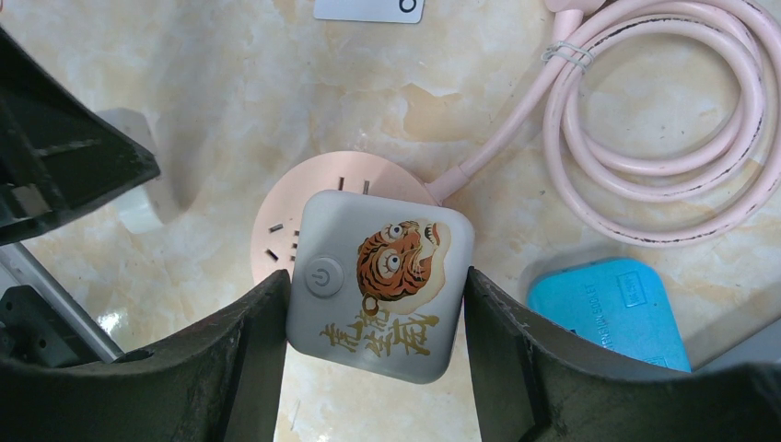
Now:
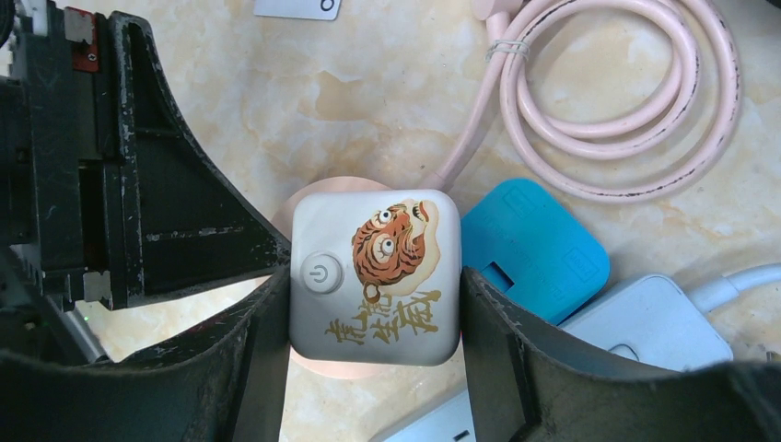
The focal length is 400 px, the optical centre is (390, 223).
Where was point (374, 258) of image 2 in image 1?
moved
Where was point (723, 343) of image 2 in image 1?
out of view
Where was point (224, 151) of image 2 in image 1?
[293, 180]
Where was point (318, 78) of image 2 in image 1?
[404, 92]
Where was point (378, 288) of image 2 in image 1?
moved
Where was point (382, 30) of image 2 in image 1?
[480, 34]
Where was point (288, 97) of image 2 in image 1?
[368, 115]
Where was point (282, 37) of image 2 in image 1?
[353, 44]
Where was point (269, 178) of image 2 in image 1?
hidden
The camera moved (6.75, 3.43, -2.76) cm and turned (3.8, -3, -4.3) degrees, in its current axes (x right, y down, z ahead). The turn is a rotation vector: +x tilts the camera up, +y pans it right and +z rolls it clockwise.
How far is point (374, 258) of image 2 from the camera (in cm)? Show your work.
In image 1: it moved, so can't triangulate
Depth: about 12.5 cm
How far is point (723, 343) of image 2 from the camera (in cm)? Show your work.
In image 1: out of view, so can't triangulate
Depth: about 14.7 cm
